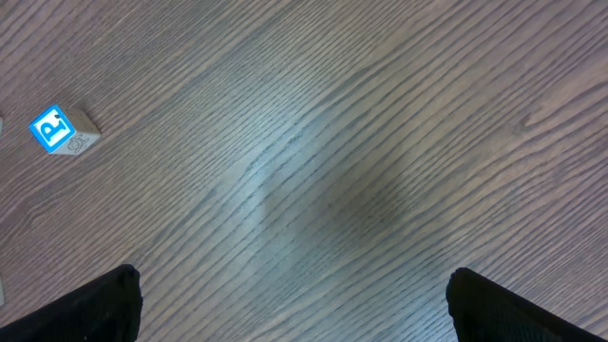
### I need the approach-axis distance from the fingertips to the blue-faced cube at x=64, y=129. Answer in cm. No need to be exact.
17cm

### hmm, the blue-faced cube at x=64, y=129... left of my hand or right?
left

